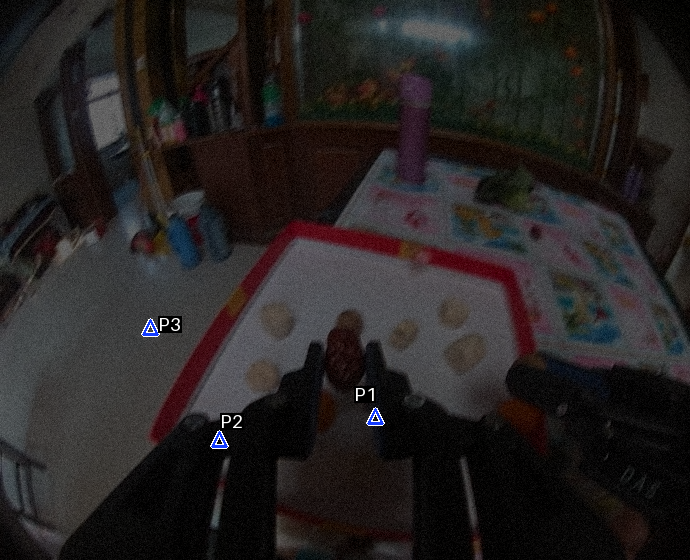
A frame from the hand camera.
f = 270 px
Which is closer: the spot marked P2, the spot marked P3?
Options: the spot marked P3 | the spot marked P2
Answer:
the spot marked P2
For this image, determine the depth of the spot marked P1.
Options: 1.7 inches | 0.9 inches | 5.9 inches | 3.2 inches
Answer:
3.2 inches
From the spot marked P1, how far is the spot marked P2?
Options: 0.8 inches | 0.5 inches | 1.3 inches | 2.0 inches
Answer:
2.0 inches
